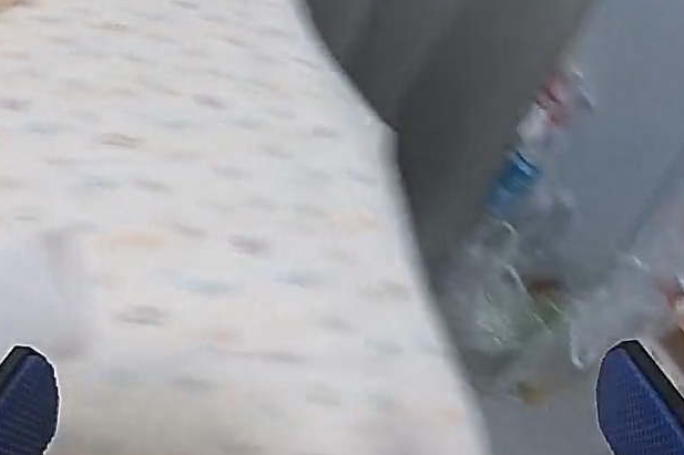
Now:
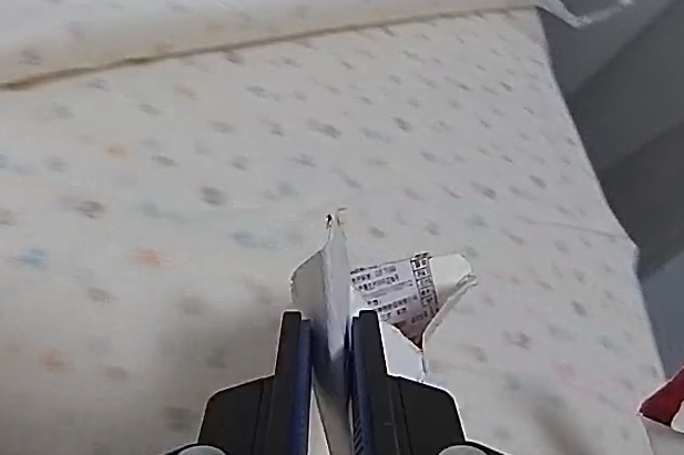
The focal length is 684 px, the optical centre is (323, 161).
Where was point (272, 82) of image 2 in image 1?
out of view
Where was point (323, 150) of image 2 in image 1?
out of view
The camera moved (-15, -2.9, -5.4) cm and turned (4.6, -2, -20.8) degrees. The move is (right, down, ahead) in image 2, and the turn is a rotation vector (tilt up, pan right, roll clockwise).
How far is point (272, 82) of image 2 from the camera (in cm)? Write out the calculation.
In image 1: out of view, so can't triangulate
Depth ≈ 30.9 cm
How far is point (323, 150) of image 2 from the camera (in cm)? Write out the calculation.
In image 1: out of view, so can't triangulate
Depth ≈ 29.1 cm
